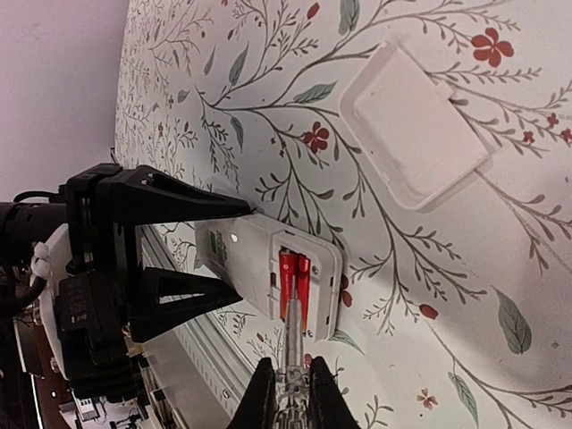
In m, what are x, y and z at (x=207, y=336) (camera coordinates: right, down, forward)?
(-0.082, 0.128, 0.291)

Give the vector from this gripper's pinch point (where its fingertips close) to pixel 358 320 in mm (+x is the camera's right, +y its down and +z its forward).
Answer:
(32, -1, 43)

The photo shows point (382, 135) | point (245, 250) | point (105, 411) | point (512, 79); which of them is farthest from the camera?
point (105, 411)

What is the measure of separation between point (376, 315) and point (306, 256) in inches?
1.65

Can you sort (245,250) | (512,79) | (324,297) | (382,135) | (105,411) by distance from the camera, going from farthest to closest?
(105,411)
(245,250)
(324,297)
(382,135)
(512,79)

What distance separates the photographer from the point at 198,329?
12.06 inches

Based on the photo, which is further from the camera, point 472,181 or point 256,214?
point 256,214

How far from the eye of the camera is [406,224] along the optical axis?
11.2cm

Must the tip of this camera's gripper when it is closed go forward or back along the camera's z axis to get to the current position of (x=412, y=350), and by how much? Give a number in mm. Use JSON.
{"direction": "forward", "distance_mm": 21}

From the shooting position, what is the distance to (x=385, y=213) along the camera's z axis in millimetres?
119

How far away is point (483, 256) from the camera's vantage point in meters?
0.089

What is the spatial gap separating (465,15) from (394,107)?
0.045 m

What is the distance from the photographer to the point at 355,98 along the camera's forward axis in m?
0.117

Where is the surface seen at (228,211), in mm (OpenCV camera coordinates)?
(-33, -1, 170)

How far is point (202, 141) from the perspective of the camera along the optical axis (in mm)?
237

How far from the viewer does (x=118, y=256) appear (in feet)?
0.476

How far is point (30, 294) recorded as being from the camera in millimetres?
77

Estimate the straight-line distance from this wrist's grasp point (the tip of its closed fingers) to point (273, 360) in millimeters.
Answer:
120

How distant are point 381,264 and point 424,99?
0.068 metres

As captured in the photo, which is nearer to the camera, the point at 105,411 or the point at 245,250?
the point at 245,250

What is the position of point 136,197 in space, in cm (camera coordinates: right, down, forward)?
(-7.6, -0.7, 14.1)

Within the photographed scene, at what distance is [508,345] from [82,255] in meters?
0.197

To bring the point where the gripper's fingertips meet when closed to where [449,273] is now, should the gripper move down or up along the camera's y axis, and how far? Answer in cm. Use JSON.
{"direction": "up", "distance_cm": 3.0}

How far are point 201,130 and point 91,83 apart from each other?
516mm

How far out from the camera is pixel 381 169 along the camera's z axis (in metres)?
0.116

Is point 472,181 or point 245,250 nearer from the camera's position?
point 472,181

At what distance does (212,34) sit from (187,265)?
0.725 feet
